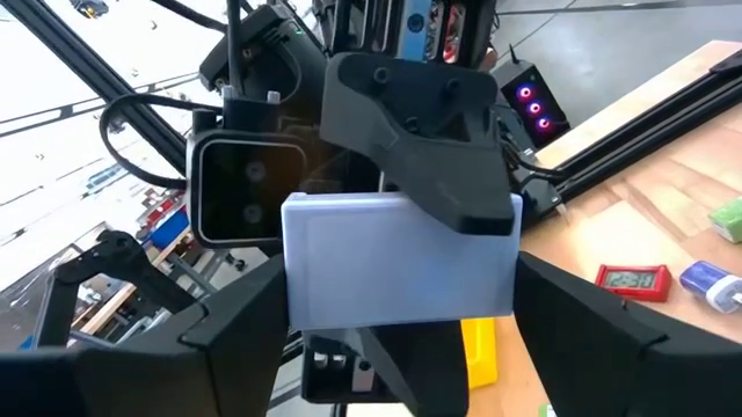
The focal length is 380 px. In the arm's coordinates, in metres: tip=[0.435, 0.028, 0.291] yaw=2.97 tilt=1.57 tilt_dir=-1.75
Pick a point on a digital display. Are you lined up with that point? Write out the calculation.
Digital display: at (619, 278)
Spot straight below the gripper: below the picture
Offset right in the picture ≈ 0.098 m
Offset up in the picture ≈ 0.249 m
Picture right, in the arm's axes = (cos(yaw), sin(yaw)) = (cos(2.97), sin(2.97)) = (-0.985, 0.171)
Picture up, in the arm's axes = (-sin(yaw), cos(yaw)) = (-0.171, -0.985)
Move = offset right × picture right + offset up × picture up = 0.098 × (-0.985, 0.171) + 0.249 × (-0.171, -0.985) = (-0.139, -0.229) m
New position = tip + move = (0.435, 0.028) + (-0.139, -0.229) = (0.296, -0.201) m
Length of the move = √((-0.139)² + (-0.229)²) = 0.268 m
Lined up (within 0.02 m)? 0.268 ≥ 0.02, so no
